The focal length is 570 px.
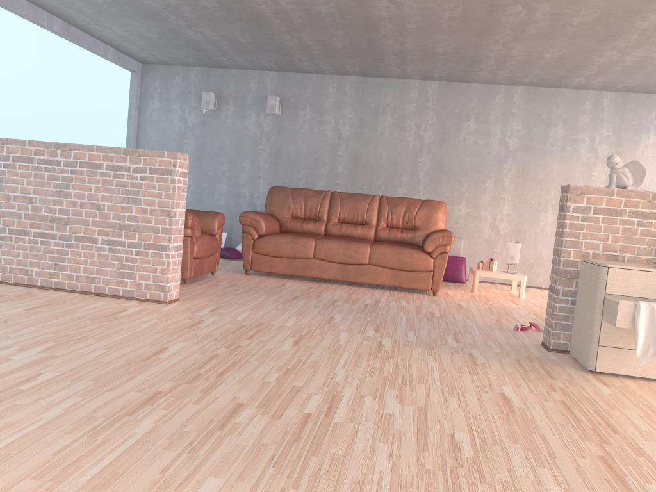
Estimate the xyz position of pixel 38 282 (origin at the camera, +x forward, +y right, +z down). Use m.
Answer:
(4.10, -2.09, 0.26)

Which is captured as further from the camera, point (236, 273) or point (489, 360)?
point (236, 273)

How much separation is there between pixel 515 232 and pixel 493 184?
25.7 inches

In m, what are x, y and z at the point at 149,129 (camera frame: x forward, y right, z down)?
(7.75, -2.43, -1.60)

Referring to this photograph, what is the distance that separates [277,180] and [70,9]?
3.06m

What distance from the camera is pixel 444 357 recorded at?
319 cm

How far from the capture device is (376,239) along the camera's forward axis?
246 inches

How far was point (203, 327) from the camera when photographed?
338cm

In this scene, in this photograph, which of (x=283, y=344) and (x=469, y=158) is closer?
(x=283, y=344)

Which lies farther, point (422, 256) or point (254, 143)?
point (254, 143)

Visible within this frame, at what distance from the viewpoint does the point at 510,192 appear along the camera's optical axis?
709cm

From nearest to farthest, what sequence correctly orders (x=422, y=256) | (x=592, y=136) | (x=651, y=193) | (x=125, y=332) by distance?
(x=125, y=332)
(x=651, y=193)
(x=422, y=256)
(x=592, y=136)

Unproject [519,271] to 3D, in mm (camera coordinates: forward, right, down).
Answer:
(7124, 2398, 317)

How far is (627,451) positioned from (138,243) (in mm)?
3171

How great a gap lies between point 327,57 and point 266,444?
5456 mm

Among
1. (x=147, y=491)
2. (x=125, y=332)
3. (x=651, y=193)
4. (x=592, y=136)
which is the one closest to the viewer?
(x=147, y=491)

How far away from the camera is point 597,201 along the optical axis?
3503 millimetres

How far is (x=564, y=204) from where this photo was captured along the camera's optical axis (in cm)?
359

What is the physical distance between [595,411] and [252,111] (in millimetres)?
6030

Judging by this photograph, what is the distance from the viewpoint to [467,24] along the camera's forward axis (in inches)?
195

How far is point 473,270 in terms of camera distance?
6.24 meters

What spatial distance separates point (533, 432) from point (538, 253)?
208 inches

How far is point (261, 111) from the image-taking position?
24.6 feet
